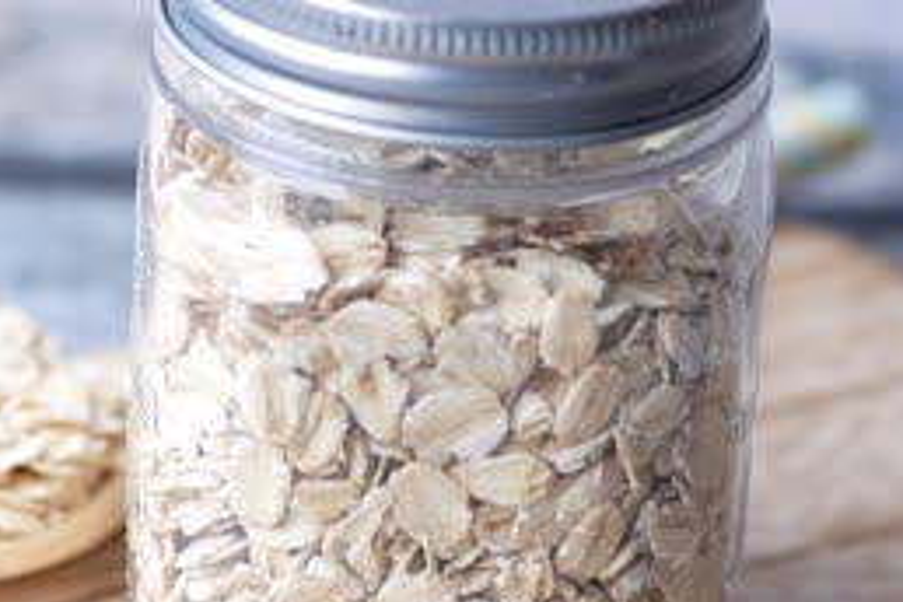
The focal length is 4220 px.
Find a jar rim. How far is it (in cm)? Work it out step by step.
Position in the image: (453, 187)
Edges: (159, 89), (740, 138)
Span in pixels = √((740 - 159)² + (138 - 89)²) = 583 px
True span ≈ 6.9 cm
Distance = focal length × true span / span in pixels = 4220 × 6.9 / 583 = 49.9 cm
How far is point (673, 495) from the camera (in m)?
0.52
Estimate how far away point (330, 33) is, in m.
0.49
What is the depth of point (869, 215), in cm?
74.3
